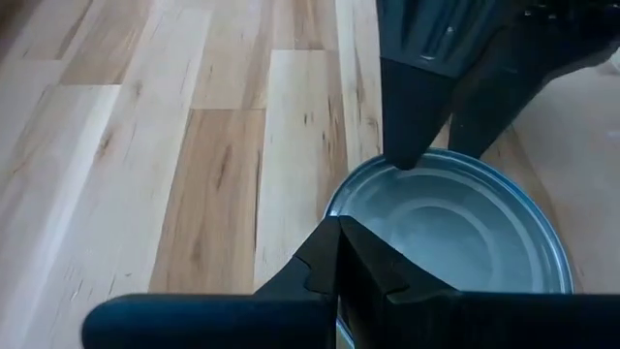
[INFO] depth to the spot at (x=265, y=206): 15cm.
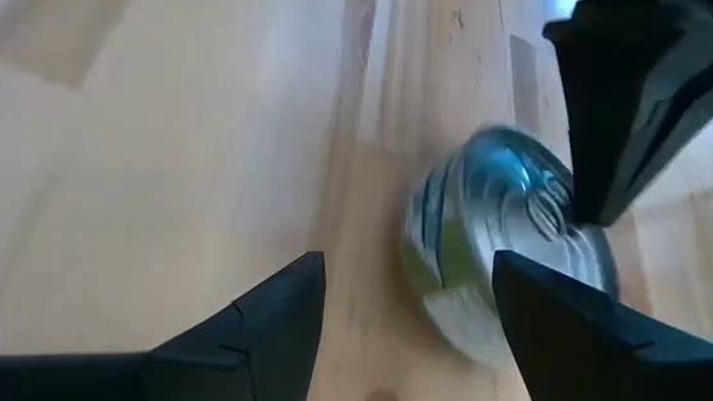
[INFO] depth to the spot at (x=64, y=220): 12cm.
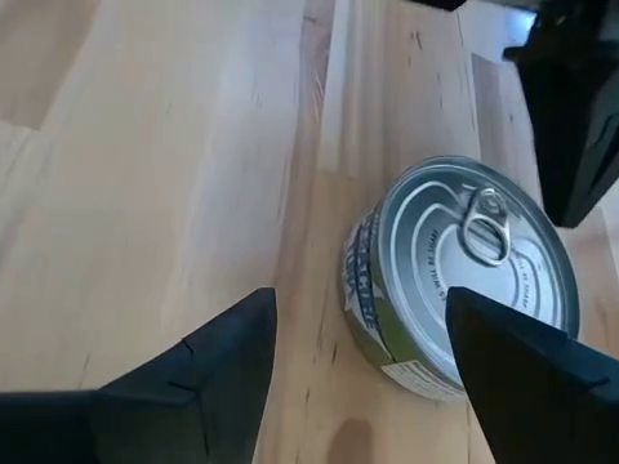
[INFO] depth to the spot at (x=199, y=361): 7cm.
